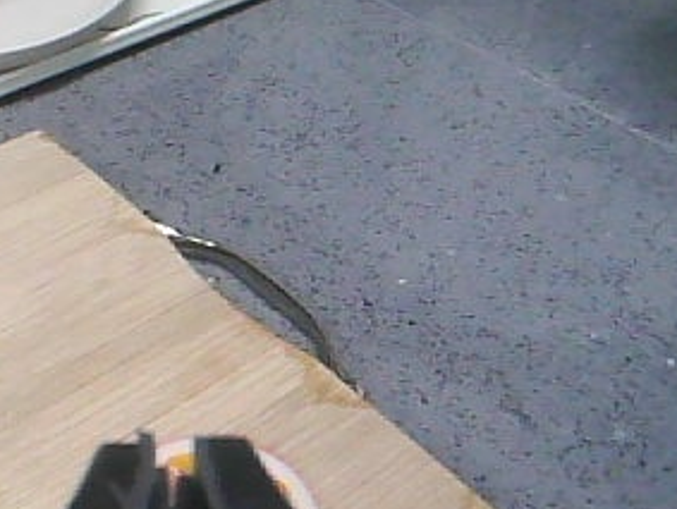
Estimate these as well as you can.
[INFO] farther from viewpoint point x=10, y=467 vs point x=446, y=297: point x=446, y=297
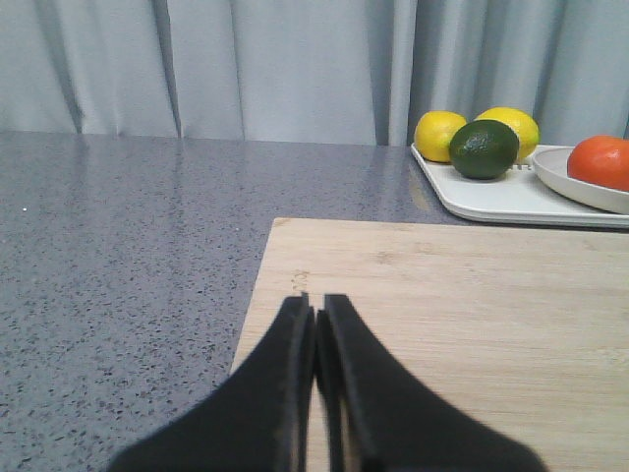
[INFO] farther from viewpoint point x=59, y=71 vs point x=349, y=423: point x=59, y=71
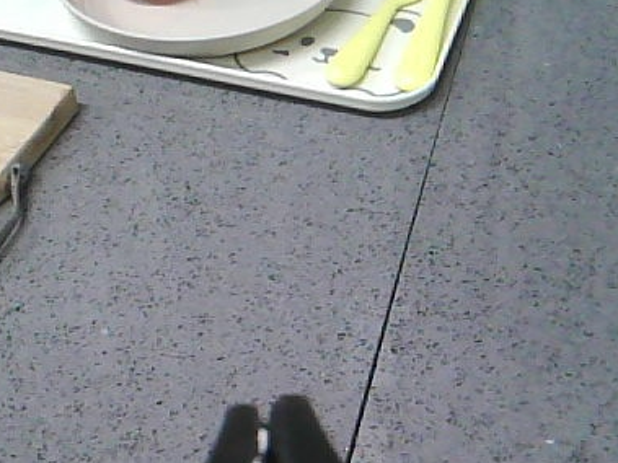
[INFO] farther from viewpoint point x=595, y=2 vs point x=550, y=289: point x=595, y=2
